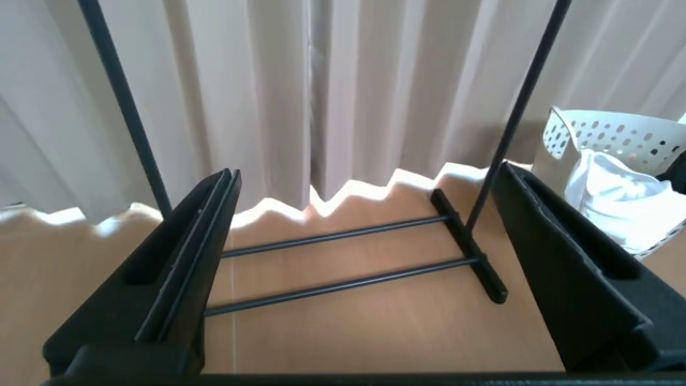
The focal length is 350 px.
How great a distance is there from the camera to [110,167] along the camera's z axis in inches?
36.73

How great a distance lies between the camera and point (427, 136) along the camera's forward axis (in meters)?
1.119

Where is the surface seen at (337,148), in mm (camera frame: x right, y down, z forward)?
(-12, -131, 1033)

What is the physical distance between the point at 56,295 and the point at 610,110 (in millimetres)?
1771

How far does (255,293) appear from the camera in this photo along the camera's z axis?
90.3 centimetres

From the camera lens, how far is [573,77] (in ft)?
3.469

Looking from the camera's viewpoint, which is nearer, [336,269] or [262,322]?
[262,322]

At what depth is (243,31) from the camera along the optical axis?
77.2cm

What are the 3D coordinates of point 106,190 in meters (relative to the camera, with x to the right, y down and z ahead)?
(-0.656, -0.007, 0.976)

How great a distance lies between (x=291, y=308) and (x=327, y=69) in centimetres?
59.3

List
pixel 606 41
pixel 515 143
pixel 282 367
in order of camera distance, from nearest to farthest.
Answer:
pixel 282 367 < pixel 606 41 < pixel 515 143

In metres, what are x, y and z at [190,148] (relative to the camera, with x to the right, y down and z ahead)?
(-0.401, -0.118, 0.932)

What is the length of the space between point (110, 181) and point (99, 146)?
12.0 centimetres

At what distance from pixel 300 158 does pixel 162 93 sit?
375 mm

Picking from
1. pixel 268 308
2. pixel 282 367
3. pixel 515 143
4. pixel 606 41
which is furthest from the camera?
pixel 515 143

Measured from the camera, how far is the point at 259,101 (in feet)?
2.927

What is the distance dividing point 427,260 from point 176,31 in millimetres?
835

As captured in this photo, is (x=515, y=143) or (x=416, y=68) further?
(x=515, y=143)

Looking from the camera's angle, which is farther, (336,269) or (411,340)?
(336,269)

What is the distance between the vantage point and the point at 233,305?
2.829 ft

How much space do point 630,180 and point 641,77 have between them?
0.621m

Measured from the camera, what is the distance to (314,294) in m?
0.897

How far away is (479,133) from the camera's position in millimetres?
1177
